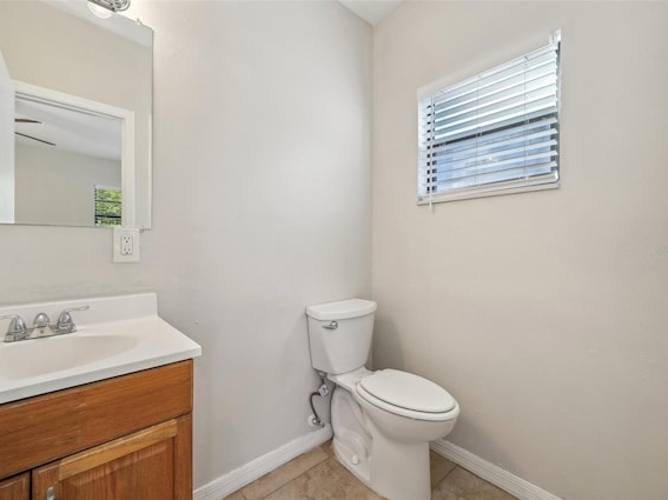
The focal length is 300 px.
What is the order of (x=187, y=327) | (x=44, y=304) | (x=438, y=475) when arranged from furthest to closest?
(x=438, y=475) → (x=187, y=327) → (x=44, y=304)

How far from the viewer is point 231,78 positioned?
1341mm

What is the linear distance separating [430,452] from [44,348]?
1.79 meters

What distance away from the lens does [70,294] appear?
980 mm

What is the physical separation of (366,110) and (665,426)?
1.96 m

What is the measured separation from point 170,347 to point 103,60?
104 cm

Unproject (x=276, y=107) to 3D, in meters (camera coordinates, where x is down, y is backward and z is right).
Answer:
(-0.71, -1.50, -0.29)

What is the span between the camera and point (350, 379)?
1.56m

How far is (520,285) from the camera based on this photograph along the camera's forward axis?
1396 mm

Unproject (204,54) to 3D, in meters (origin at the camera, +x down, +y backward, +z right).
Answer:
(-0.82, -1.26, -0.55)

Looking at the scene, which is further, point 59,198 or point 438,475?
point 438,475

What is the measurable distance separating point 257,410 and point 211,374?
317mm

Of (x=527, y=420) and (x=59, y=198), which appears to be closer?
(x=59, y=198)

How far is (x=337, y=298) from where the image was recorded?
5.86 feet

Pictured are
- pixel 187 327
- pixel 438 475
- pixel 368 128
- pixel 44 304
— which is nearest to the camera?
pixel 44 304

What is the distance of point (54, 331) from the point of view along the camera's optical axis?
2.97 ft

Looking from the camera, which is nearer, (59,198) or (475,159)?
(59,198)

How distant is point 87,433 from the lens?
647mm

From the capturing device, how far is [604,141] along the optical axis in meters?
1.19

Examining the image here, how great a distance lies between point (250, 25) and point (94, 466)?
1704 millimetres

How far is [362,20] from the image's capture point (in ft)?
6.31

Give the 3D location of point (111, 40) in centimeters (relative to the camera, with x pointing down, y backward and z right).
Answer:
(-75, -106, -80)

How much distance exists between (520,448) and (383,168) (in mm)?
1590
